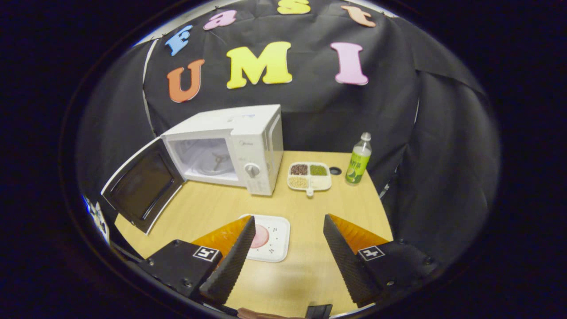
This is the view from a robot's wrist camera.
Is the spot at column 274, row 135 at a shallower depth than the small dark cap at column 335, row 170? yes
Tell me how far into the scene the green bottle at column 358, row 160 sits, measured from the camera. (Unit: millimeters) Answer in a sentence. From where the picture was taken, the green bottle at column 358, row 160 is about 392 mm away.
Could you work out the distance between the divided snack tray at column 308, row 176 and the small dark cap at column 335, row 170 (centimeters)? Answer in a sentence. The straight-line distance between the divided snack tray at column 308, row 176 and the small dark cap at column 335, row 170 is 12.0 cm.
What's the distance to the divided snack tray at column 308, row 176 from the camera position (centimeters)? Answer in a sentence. The camera is separated from the divided snack tray at column 308, row 176 by 52.0 cm.
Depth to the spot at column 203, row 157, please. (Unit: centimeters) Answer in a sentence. From where the picture was taken, the spot at column 203, row 157 is about 59.0 cm away.
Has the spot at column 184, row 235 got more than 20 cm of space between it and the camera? yes
